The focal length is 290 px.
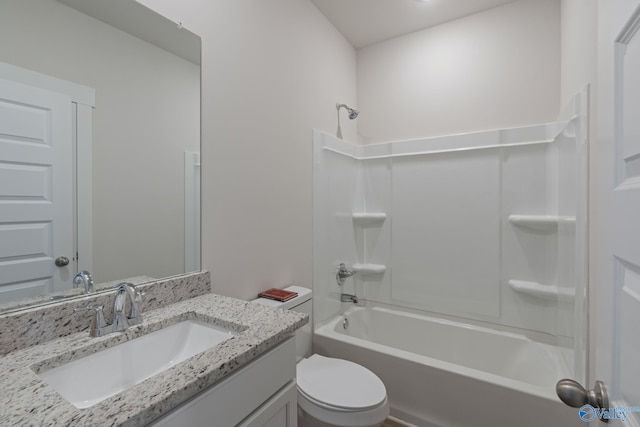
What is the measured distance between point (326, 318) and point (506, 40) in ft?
8.08

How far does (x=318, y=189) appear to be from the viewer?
2.11 metres

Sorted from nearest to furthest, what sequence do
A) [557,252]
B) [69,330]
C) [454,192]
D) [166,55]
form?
1. [69,330]
2. [166,55]
3. [557,252]
4. [454,192]

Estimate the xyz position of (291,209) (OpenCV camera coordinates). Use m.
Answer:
(-0.19, -0.03, 1.90)

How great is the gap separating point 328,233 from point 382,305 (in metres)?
0.88

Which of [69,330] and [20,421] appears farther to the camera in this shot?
[69,330]

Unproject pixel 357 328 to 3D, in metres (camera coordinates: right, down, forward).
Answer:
(0.31, 0.95, 2.40)

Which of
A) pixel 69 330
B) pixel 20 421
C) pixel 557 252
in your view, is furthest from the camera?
pixel 557 252

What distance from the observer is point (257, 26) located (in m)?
1.63

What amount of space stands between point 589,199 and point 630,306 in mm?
1059

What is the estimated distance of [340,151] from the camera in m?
2.39

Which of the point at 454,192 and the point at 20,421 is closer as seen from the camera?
the point at 20,421

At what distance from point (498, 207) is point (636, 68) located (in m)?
1.81

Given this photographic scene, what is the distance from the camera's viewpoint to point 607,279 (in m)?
0.58

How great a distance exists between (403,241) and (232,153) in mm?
1615

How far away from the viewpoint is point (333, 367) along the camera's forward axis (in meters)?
1.65

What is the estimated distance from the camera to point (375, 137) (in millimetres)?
2656

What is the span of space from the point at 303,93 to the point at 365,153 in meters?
0.87

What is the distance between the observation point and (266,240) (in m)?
1.71

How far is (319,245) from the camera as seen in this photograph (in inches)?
84.0

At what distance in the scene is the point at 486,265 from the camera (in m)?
2.14

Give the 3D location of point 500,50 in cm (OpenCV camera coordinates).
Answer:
(134, -121, 215)
